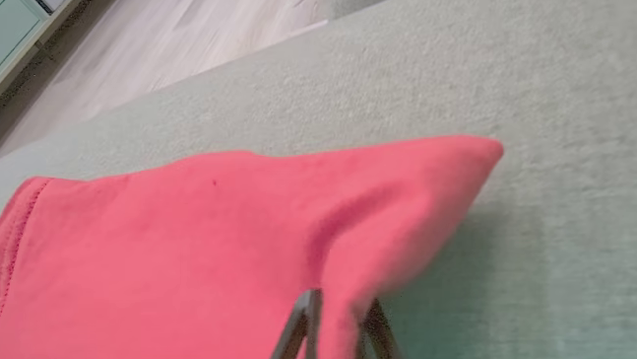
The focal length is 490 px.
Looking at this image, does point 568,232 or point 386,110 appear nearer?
point 568,232

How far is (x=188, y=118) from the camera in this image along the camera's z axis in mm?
299

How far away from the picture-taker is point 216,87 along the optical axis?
1.045 feet

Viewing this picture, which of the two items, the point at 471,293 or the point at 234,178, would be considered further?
the point at 234,178

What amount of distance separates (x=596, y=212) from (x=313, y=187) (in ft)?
0.242

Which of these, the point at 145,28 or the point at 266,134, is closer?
the point at 266,134

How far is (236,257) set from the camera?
140 mm

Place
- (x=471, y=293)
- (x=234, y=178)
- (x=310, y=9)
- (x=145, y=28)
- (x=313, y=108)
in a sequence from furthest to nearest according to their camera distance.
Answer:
(x=145, y=28)
(x=310, y=9)
(x=313, y=108)
(x=234, y=178)
(x=471, y=293)

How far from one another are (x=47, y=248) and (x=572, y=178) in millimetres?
189

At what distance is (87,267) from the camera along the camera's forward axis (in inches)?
6.82

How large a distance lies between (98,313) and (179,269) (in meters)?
0.033

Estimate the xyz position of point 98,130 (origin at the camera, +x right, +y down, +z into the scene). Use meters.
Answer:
(-0.164, -0.035, 0.377)

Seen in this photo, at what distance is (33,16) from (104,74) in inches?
22.74

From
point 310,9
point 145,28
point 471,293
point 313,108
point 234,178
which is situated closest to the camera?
point 471,293

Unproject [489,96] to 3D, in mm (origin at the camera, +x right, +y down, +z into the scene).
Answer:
(60, -29, 176)

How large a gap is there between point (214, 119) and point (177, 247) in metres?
0.136

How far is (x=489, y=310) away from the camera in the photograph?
11.9cm

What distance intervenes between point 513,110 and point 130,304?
0.457ft

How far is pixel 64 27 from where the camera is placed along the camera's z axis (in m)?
2.713

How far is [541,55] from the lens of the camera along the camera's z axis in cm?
18.0

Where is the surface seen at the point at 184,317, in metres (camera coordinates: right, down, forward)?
(-0.039, 0.039, 0.136)

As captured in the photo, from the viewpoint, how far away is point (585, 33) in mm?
177

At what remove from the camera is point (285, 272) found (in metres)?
0.124
